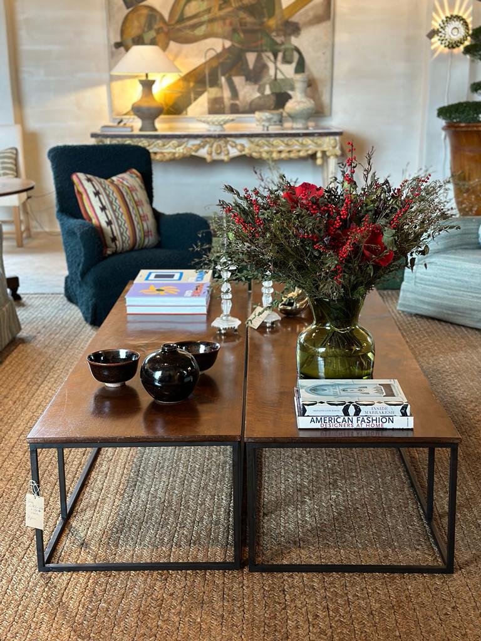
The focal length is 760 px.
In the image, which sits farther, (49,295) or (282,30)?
(282,30)

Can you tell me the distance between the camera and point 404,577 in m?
1.94

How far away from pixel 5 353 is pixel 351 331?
2.13 m

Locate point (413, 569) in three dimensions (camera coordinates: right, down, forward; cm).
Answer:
(44, 64, 194)

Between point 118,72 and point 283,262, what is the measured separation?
13.0 ft

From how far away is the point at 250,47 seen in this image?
229 inches

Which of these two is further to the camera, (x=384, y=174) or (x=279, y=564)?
(x=384, y=174)

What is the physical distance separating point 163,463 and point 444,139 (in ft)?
13.8

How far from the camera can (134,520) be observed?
2.21m

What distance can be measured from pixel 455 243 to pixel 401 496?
2.06 m

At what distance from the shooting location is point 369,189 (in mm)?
1890

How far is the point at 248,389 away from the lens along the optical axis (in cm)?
214

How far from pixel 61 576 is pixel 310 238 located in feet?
3.53

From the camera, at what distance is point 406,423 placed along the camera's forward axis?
1.86m

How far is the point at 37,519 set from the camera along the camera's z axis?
191 centimetres

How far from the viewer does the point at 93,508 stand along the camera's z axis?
229 centimetres

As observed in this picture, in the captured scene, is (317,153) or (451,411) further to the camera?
(317,153)

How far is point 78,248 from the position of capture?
3850 mm

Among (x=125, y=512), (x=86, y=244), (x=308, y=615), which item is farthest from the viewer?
(x=86, y=244)

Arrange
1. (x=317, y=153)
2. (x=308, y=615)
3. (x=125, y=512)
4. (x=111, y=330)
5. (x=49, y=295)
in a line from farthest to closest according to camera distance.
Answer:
(x=317, y=153) → (x=49, y=295) → (x=111, y=330) → (x=125, y=512) → (x=308, y=615)

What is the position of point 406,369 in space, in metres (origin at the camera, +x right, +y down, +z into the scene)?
(0.49, 0.15, 2.26)

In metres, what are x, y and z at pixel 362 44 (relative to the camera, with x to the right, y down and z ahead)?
(0.94, -2.13, 5.86)

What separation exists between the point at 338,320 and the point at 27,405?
1534 mm
